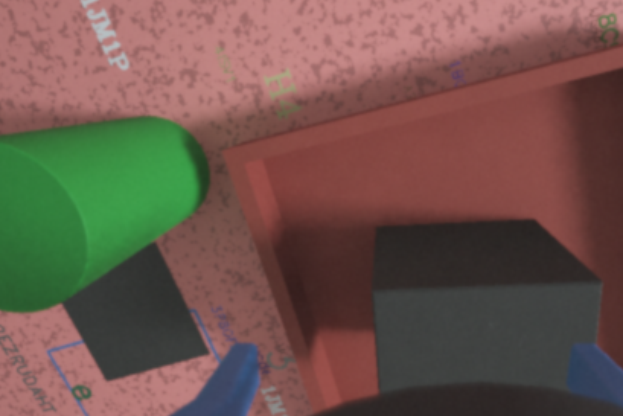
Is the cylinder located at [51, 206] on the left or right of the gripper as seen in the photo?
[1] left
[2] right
1
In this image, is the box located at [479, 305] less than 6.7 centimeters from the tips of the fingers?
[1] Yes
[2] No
1
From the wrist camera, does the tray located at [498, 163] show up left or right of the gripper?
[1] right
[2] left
1
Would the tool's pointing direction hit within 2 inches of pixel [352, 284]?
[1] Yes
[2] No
1
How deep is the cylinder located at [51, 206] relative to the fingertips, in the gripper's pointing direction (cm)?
2.4 centimeters
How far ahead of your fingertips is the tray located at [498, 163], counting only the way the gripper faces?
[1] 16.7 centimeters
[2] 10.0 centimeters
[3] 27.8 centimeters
2
